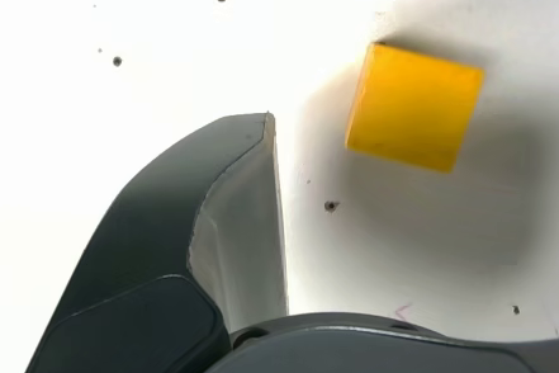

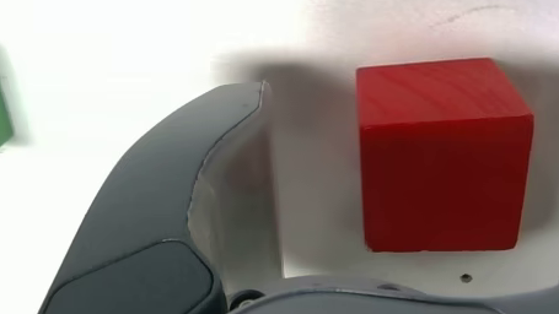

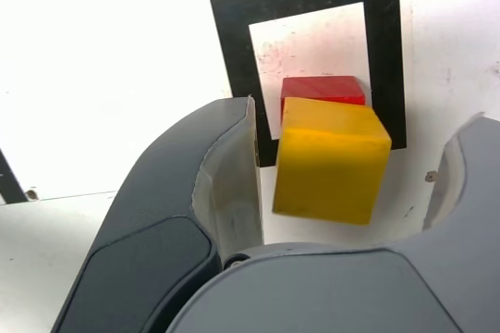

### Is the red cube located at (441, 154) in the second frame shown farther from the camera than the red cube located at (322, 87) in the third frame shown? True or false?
False

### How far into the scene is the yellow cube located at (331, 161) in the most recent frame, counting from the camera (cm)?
13.6 centimeters

